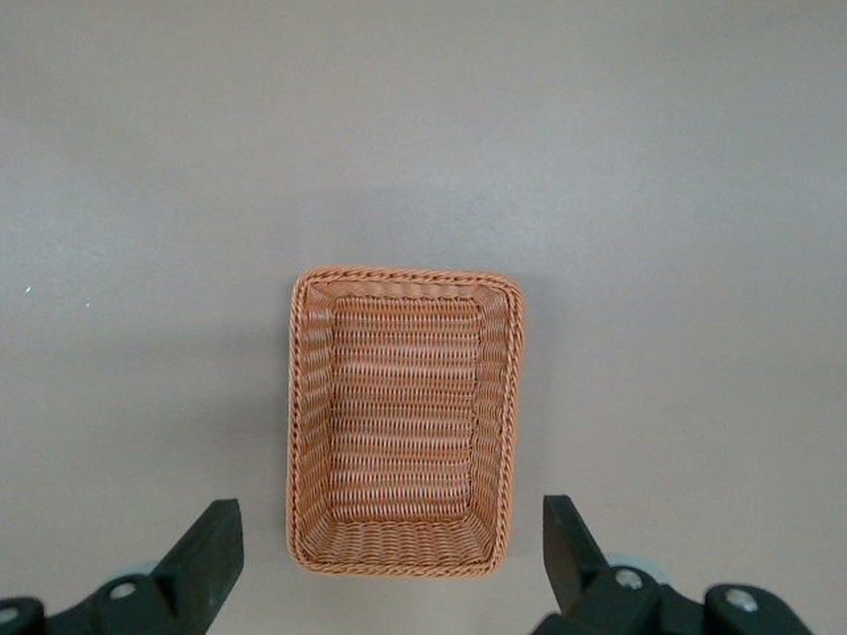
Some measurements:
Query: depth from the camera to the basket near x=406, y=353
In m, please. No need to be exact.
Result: 0.59 metres
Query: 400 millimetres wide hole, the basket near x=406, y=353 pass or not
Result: yes
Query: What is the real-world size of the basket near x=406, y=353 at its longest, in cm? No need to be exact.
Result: 33 centimetres
